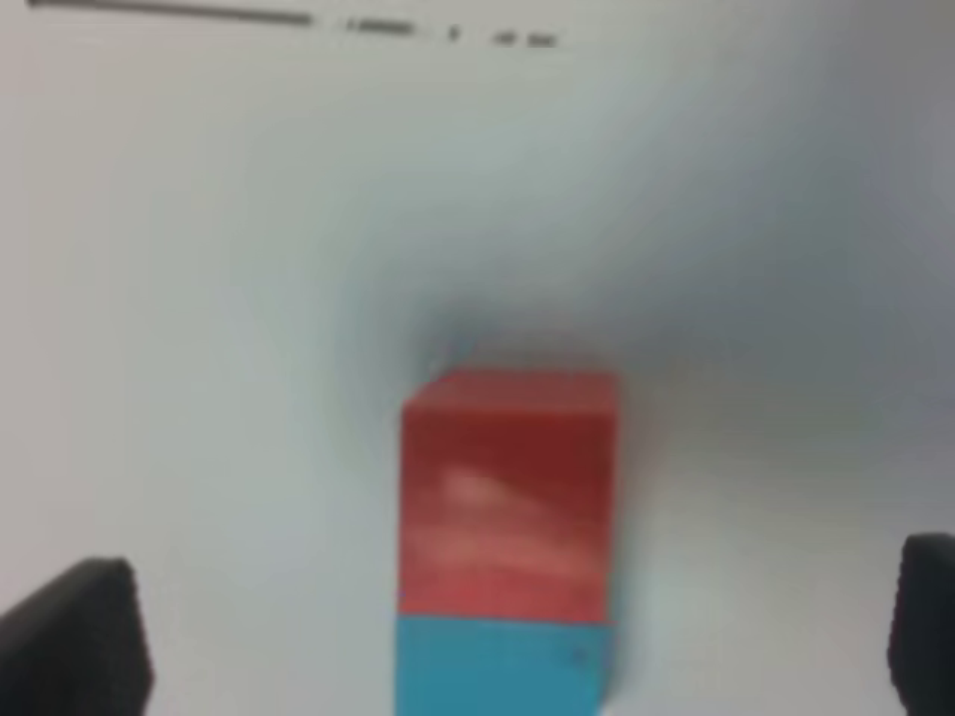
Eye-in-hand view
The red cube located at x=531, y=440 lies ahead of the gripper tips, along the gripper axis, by 0.041 m.
